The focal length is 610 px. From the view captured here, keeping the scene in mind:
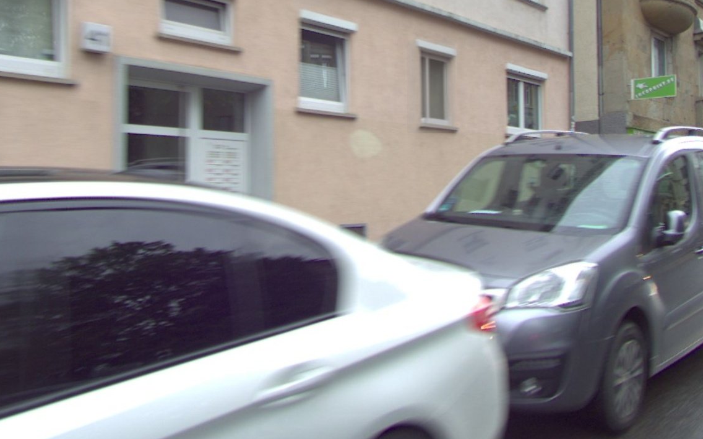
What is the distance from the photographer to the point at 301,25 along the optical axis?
8.17 m

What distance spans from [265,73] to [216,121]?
1406 millimetres

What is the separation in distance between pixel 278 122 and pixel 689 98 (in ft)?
54.4

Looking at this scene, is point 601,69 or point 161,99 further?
point 601,69

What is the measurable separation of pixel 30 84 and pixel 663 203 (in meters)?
5.47

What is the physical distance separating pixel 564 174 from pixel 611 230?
1.90m

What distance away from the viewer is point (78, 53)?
5.96 meters

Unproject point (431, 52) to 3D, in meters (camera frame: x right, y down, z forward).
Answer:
(1.36, -2.78, 10.63)

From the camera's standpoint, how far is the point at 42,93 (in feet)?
18.8

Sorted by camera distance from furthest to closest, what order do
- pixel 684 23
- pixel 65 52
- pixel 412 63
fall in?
pixel 684 23 > pixel 412 63 > pixel 65 52

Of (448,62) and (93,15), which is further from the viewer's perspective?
(448,62)

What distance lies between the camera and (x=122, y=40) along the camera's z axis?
6.32 m

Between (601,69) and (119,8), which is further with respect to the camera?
(601,69)

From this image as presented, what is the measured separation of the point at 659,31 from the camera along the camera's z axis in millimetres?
18427

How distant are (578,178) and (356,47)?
3.69 metres

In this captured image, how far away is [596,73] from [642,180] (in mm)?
13744

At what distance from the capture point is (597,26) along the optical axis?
16721 millimetres

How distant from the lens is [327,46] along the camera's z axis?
31.5ft

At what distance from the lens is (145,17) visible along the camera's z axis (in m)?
6.48

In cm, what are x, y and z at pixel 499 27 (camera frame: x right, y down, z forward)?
(276, -349, 1167)

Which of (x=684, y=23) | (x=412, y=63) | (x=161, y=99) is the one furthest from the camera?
(x=684, y=23)

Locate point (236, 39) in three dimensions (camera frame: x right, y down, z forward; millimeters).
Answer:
(-1452, -2173, 7450)

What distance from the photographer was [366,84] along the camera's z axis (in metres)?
9.17
